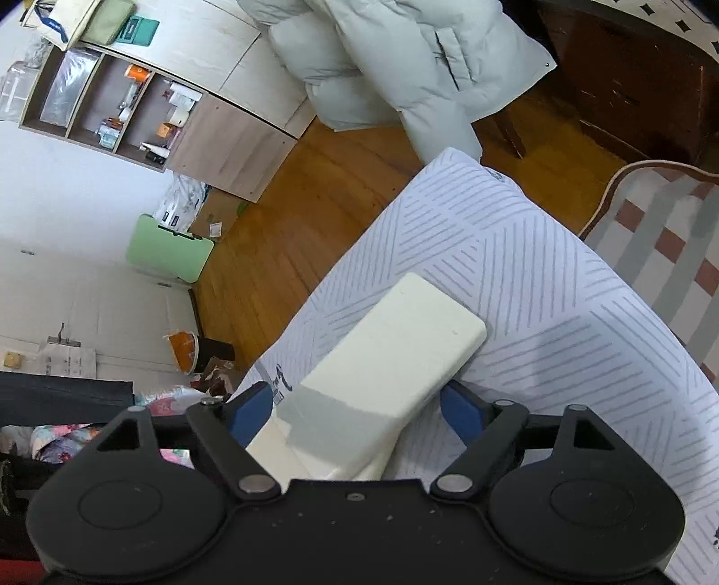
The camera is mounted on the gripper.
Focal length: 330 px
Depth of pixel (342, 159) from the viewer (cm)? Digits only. 140
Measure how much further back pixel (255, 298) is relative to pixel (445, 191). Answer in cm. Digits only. 148
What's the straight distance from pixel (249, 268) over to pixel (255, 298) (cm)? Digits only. 20
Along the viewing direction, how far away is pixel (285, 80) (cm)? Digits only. 138
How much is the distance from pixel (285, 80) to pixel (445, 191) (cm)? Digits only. 169
